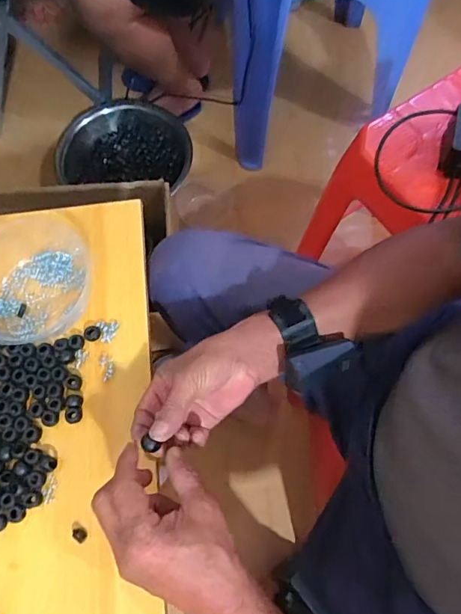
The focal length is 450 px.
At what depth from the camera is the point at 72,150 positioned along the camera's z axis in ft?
3.62

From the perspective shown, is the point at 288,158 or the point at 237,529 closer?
the point at 237,529

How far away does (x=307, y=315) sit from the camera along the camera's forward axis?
16.86 inches

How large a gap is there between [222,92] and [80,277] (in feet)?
2.84

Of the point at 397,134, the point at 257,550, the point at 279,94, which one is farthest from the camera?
the point at 279,94

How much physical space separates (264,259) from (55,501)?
345 millimetres

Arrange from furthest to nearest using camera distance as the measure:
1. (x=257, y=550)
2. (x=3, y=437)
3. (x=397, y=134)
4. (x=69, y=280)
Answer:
(x=257, y=550) > (x=397, y=134) > (x=69, y=280) > (x=3, y=437)

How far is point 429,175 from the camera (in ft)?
1.98

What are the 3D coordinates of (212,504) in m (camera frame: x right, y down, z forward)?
(-0.013, 0.151, 0.331)

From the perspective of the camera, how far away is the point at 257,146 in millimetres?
1114

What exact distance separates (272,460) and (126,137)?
0.83 meters

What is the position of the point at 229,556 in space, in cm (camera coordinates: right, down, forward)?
(-0.1, 18.0, 31.1)

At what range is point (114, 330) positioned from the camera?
0.50 meters

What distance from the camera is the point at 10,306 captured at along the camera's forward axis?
1.667 ft

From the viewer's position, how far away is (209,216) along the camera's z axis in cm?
114.2

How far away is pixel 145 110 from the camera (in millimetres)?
1118

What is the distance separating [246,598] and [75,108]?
1241mm

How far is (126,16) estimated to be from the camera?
82.7 centimetres

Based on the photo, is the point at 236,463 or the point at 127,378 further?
the point at 236,463

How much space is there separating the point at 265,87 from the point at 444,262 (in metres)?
0.74

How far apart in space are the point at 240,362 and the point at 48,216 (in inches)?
12.35

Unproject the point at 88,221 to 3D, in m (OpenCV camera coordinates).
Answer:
(-0.171, -0.102, 0.549)
